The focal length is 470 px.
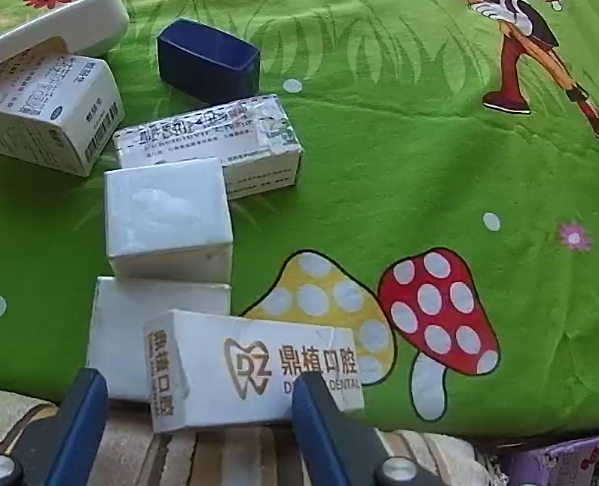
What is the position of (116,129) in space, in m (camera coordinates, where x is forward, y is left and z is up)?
(0.208, 0.087, 0.057)

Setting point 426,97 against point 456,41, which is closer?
point 426,97

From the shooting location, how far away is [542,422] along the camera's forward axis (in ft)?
0.582

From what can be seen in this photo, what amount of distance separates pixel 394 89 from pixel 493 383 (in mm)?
160

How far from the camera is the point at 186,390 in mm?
116

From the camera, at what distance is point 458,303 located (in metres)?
0.195

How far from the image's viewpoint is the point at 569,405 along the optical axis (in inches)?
7.10

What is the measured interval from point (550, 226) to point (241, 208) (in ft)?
0.531

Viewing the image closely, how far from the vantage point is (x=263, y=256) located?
0.191 meters

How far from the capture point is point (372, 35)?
267 millimetres

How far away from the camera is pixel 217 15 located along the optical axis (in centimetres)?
25.7

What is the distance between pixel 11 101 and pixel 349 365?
17.3 centimetres

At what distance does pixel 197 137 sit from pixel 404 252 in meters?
0.100

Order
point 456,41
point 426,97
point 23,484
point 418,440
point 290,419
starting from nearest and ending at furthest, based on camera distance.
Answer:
point 23,484 < point 290,419 < point 418,440 < point 426,97 < point 456,41

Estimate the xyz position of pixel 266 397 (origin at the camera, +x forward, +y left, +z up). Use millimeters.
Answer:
(127, 8, -44)

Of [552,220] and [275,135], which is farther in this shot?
[552,220]

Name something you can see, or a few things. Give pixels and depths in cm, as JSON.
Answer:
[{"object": "white dental box", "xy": [255, 370], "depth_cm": 13.0}]

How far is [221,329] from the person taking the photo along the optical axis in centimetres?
13.2
